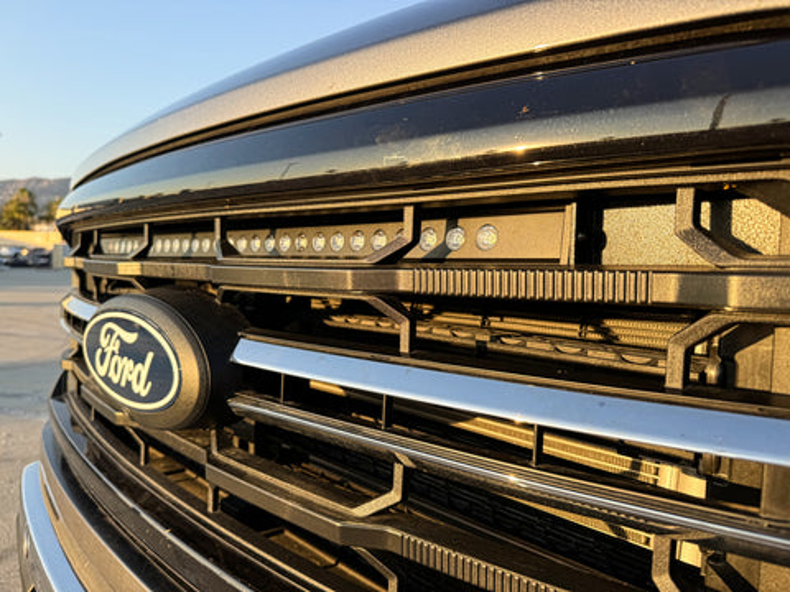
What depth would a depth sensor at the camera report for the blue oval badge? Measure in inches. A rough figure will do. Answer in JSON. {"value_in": 40}
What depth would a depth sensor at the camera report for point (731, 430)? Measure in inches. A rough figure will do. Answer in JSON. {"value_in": 25}
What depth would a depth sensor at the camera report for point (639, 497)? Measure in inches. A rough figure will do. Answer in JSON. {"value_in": 26}
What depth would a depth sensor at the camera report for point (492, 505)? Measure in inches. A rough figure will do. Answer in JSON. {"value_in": 36}
